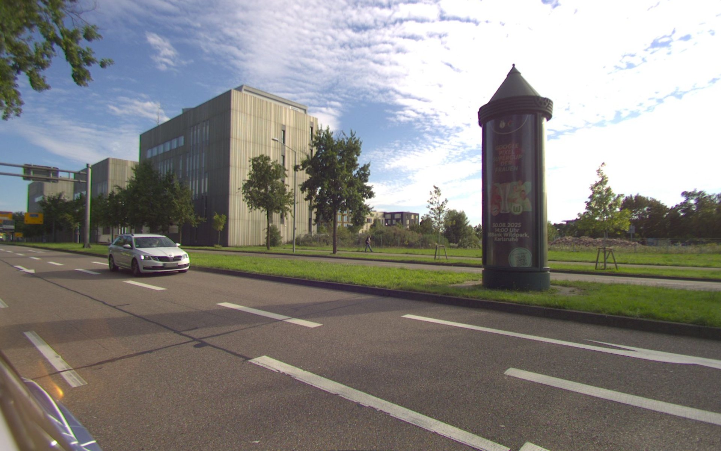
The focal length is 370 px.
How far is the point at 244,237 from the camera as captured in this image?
58.3m

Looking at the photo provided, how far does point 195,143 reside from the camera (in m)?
64.4

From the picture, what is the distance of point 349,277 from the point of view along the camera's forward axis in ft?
34.2

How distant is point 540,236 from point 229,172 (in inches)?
2132

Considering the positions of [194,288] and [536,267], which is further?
[194,288]

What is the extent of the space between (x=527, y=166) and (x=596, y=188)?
13769 millimetres

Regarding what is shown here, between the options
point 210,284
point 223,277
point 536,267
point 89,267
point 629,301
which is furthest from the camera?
point 89,267

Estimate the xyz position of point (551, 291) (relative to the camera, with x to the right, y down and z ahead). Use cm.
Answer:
(433, 144, 826)

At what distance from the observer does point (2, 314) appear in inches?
275

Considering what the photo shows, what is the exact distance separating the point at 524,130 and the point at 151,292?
9.82 meters

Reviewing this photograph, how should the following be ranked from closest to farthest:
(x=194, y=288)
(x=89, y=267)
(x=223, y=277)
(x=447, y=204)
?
(x=194, y=288), (x=223, y=277), (x=89, y=267), (x=447, y=204)

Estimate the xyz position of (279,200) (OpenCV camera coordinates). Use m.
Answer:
(-7.34, -2.25, 36.73)

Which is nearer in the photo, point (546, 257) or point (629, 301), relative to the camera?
point (629, 301)

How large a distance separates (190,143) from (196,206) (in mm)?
11542

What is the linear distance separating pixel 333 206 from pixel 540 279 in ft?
76.9

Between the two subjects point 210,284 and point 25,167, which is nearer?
point 210,284

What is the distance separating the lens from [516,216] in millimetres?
8497

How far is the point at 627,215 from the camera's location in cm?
1843

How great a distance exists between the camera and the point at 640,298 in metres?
6.86

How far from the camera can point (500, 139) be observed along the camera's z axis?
8.74 m

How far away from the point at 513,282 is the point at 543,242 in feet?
3.59

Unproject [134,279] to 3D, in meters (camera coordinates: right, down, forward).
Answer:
(-7.32, 1.78, 12.45)

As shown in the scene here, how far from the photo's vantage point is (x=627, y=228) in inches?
726
